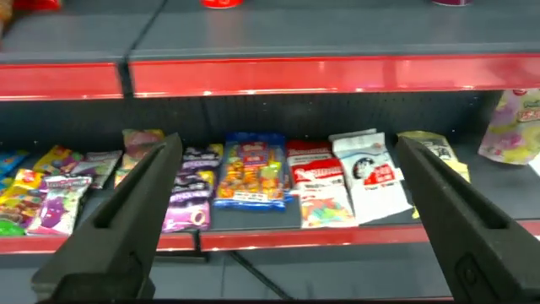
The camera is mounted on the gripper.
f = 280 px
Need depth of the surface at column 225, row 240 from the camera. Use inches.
24 inches.

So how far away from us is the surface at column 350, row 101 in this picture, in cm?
72 centimetres.

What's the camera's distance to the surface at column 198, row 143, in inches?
31 inches.

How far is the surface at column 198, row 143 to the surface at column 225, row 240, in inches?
12 inches.

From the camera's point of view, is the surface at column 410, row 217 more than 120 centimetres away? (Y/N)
N.

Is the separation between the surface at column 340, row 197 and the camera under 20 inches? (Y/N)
N.

